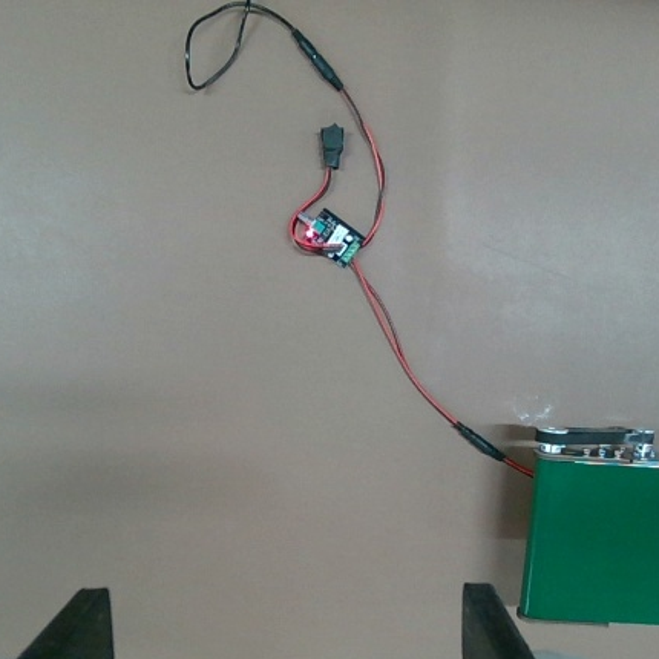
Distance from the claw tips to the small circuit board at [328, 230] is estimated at 44.5 cm.
